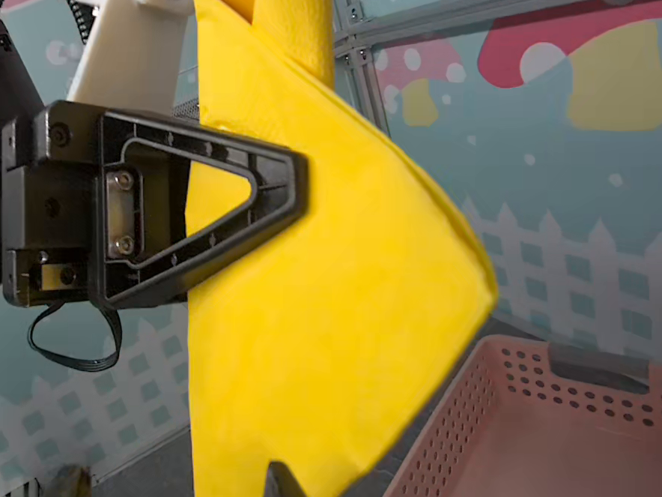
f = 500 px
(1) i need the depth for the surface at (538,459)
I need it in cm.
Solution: 62.6cm
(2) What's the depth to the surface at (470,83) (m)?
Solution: 0.746m
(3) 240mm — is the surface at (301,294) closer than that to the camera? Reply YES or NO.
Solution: YES
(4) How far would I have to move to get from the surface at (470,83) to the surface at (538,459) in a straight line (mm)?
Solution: 429mm
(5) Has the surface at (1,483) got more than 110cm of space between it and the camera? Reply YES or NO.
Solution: NO
